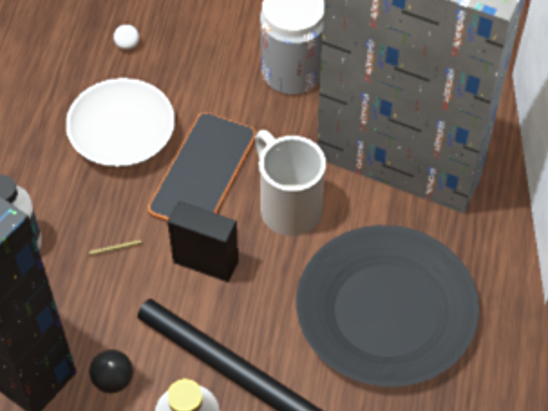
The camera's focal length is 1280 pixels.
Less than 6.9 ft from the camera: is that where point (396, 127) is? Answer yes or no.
Yes
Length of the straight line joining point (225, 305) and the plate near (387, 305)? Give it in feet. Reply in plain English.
The estimated distance from the plate near (387, 305) to point (225, 305) is 0.5 ft.
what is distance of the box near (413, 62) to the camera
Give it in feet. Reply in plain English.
In this image, the depth of the box near (413, 62) is roughly 4.0 ft.
